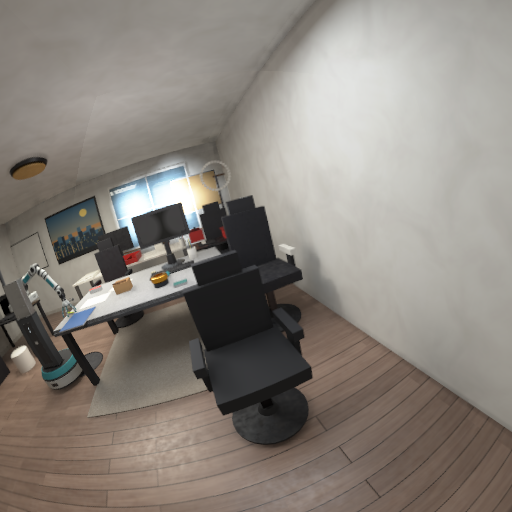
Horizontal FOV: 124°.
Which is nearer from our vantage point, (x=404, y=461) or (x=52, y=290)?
(x=404, y=461)

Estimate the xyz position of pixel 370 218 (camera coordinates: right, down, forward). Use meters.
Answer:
(0.774, -0.253, 1.453)

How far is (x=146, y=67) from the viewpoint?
138.7 cm

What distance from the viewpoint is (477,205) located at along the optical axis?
699 millimetres

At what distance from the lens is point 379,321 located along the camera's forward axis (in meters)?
1.65

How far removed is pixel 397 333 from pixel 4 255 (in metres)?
7.49

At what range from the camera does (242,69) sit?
1.92 m

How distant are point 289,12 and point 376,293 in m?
2.24

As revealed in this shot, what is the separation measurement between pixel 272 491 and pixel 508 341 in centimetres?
140.9

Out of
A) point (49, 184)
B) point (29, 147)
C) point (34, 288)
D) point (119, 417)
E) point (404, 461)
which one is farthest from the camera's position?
point (34, 288)

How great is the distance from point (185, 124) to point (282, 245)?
2.56m

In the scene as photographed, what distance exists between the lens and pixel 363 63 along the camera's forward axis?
94.2 centimetres

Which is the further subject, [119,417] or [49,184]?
[49,184]

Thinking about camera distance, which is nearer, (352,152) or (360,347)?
(352,152)

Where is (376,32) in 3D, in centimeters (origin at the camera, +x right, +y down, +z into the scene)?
(64.8, -120.1, 73.5)

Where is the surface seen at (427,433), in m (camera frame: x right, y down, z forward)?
(0.973, 1.007, 0.809)

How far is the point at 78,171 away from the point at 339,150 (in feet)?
14.36

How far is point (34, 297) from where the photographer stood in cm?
178.1

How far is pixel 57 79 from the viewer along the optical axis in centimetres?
94.3

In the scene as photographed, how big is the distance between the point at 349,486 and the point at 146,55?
3.07m

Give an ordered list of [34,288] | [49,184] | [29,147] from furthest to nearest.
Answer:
1. [34,288]
2. [49,184]
3. [29,147]

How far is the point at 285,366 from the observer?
3.516 feet

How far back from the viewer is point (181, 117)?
9.475ft
